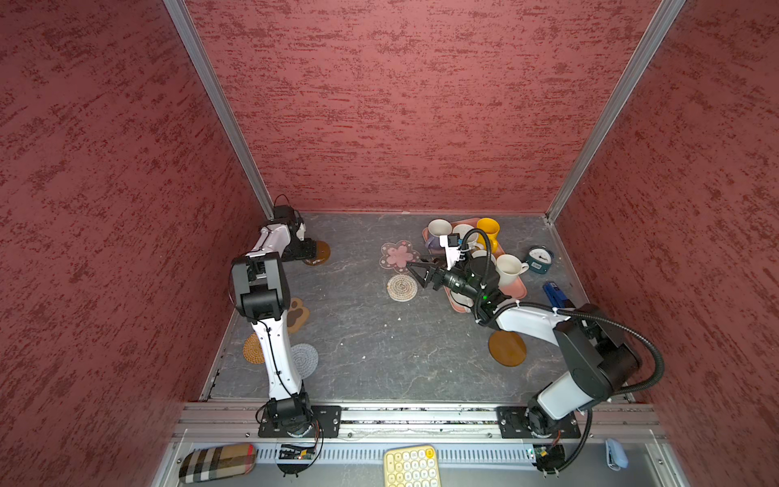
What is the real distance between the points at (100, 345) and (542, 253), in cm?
120.2
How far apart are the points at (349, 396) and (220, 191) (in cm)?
73.6
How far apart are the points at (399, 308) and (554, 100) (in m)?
0.810
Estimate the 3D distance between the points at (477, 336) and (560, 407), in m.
0.320
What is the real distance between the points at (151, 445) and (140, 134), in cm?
70.6
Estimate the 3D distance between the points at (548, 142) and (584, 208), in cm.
28.1
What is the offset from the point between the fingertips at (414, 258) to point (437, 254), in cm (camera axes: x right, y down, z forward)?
6.8, -1.1, 1.5
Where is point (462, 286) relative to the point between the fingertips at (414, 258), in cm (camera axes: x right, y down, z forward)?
12.0, 6.6, -6.9
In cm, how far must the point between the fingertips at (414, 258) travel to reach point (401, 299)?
22.3
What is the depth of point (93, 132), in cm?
54.2
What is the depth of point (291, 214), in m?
0.910
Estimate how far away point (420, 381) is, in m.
0.825
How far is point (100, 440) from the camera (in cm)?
56.1
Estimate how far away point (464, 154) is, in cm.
104.6
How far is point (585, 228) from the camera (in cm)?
106.2
